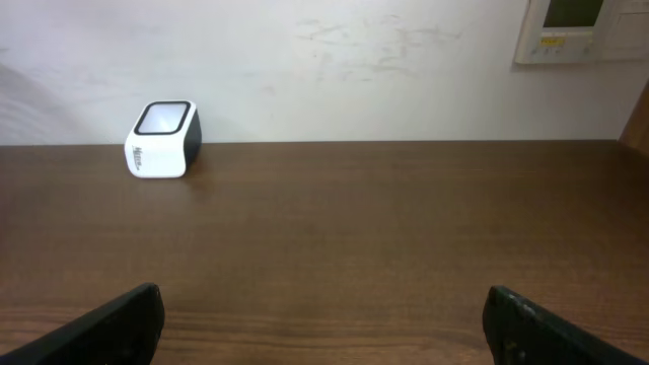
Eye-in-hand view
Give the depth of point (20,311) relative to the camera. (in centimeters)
roughly 30 centimeters
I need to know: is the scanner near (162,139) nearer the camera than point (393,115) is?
yes
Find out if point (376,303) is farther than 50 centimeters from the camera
no
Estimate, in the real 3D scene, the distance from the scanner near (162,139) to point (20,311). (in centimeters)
roughly 27 centimeters
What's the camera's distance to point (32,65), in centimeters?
roughly 57 centimeters
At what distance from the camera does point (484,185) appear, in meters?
roughly 0.48 meters
